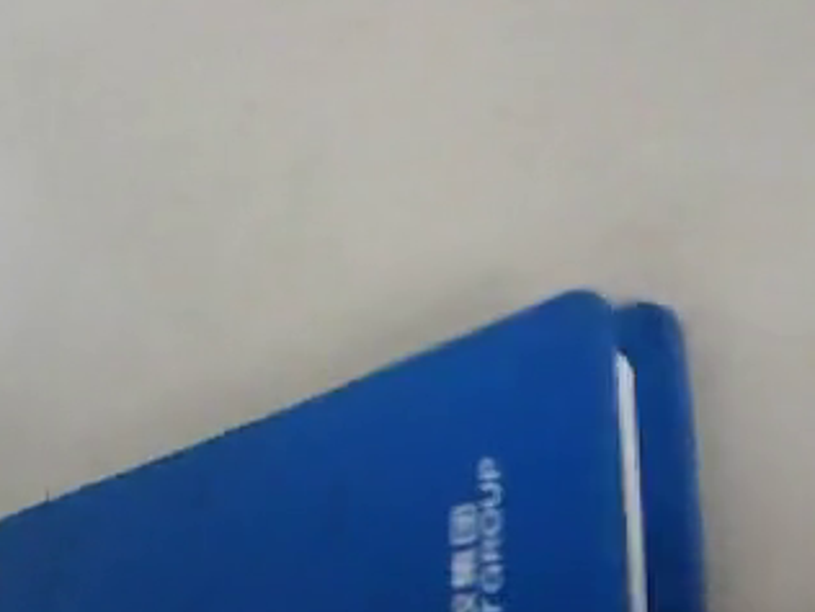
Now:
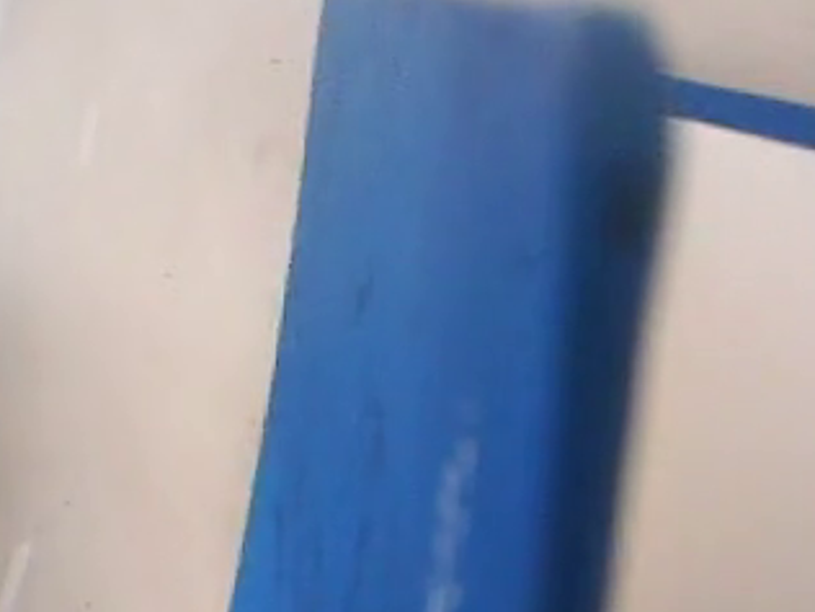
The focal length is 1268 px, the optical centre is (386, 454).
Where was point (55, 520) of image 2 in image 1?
out of view
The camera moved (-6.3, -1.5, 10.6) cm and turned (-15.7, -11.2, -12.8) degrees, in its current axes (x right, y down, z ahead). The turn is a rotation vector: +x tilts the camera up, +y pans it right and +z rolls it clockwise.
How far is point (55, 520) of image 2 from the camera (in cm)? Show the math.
Same point in image 1: out of view, so can't triangulate
Depth: about 47.8 cm
